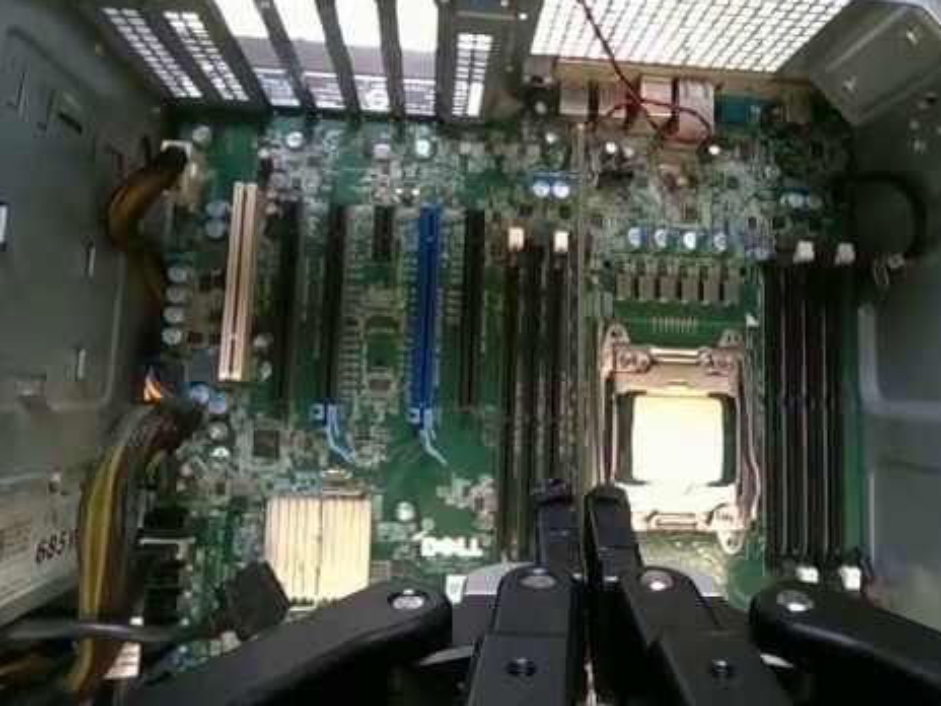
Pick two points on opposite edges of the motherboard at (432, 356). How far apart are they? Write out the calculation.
Actual size ≈ 28.2 cm
Edge pixels: (152, 361), (771, 350)
Size in pixels = √((771 − 152)² + (361 − 350)²) = 619 px
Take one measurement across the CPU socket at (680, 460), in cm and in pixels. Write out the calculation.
Actual size ≈ 8.3 cm
Edge pixels: (680, 347), (680, 532)
Size in pixels = 532 − 347 = 185 px
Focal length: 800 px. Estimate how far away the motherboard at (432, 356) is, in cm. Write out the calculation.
Distance from the camera = focal length × actual size ÷ size in pixels = 800 × 28.2 ÷ 619 = 36.4 cm
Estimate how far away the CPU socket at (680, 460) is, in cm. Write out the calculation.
Distance from the camera = focal length × actual size ÷ size in pixels = 800 × 8.3 ÷ 185 = 35.9 cm
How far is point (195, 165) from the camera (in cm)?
34.4
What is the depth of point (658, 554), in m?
0.359
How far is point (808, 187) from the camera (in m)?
0.392
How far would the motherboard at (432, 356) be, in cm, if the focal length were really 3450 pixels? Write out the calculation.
Distance from the camera = focal length × actual size ÷ size in pixels = 3450 × 28.2 ÷ 619 = 157.2 cm
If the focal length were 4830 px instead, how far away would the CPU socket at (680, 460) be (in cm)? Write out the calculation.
Distance from the camera = focal length × actual size ÷ size in pixels = 4830 × 8.3 ÷ 185 = 216.7 cm
